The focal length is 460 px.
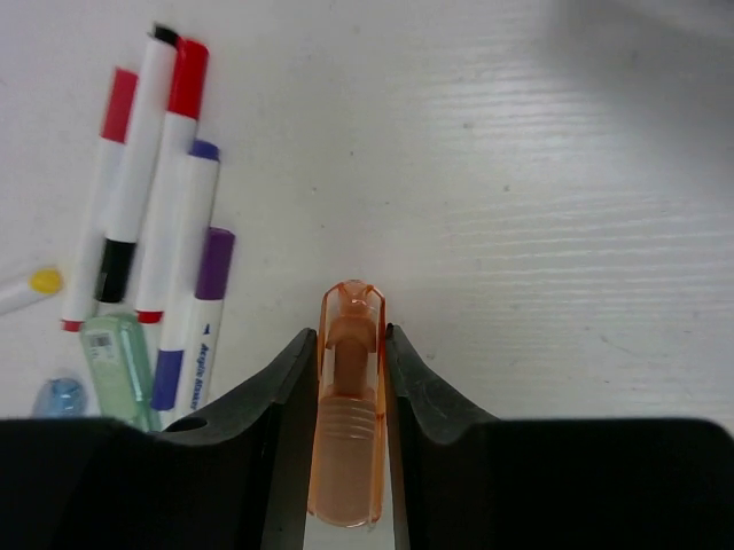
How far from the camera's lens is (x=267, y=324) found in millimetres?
199

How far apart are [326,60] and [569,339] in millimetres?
145

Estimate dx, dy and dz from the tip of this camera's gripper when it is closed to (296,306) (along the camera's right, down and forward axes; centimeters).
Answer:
(-2.6, -0.7, 4.6)

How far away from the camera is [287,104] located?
18.4 centimetres

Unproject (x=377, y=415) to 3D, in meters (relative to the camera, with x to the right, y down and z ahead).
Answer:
(0.003, 0.047, 0.155)

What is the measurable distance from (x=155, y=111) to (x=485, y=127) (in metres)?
0.137

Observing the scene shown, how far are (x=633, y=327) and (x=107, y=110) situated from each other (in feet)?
0.754

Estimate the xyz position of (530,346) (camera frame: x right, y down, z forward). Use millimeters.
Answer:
(63, 27, 177)

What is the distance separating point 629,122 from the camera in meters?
0.159

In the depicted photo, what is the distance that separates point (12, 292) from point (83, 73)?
109 mm

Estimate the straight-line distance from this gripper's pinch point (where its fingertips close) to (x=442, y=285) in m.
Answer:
0.049

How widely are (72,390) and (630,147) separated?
0.266 metres

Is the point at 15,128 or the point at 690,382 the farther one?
the point at 15,128

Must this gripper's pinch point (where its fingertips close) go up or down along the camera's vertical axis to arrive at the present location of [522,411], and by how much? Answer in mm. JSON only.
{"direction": "down", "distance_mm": 34}

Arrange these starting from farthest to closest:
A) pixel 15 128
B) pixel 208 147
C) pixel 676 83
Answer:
1. pixel 15 128
2. pixel 208 147
3. pixel 676 83

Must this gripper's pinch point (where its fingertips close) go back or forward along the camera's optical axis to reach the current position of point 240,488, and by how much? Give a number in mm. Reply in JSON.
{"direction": "back", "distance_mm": 92}

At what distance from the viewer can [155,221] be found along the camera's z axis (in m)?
0.193

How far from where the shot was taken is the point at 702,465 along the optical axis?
31 mm

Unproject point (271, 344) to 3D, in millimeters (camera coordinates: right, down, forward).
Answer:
(-43, 29, 200)

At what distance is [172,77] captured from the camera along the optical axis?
187mm

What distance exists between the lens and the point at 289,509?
0.088m

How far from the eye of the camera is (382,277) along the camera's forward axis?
185 millimetres

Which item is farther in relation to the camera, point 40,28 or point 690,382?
point 40,28

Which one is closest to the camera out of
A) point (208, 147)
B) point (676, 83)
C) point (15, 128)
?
point (676, 83)

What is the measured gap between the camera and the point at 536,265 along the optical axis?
0.172m

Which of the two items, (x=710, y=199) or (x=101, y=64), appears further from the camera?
(x=101, y=64)

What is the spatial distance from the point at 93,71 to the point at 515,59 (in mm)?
181
